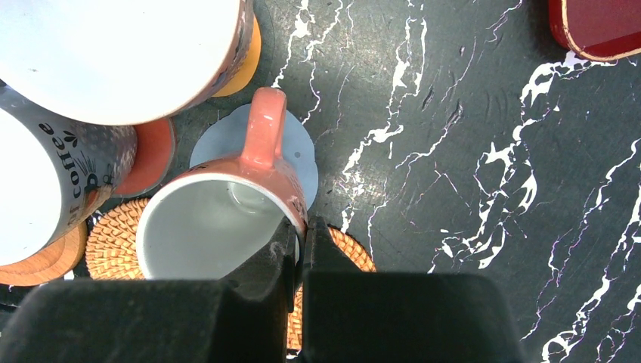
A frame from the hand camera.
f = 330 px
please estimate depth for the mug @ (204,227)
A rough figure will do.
It's roughly 16 cm from the lens.
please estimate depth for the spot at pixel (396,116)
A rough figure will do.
It's roughly 21 cm from the lens.
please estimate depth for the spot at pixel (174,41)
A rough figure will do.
It's roughly 9 cm from the lens.
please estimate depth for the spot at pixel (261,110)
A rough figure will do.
It's roughly 13 cm from the lens.
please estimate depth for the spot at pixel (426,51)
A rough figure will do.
It's roughly 20 cm from the lens.
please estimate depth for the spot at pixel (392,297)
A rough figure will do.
It's roughly 3 cm from the lens.
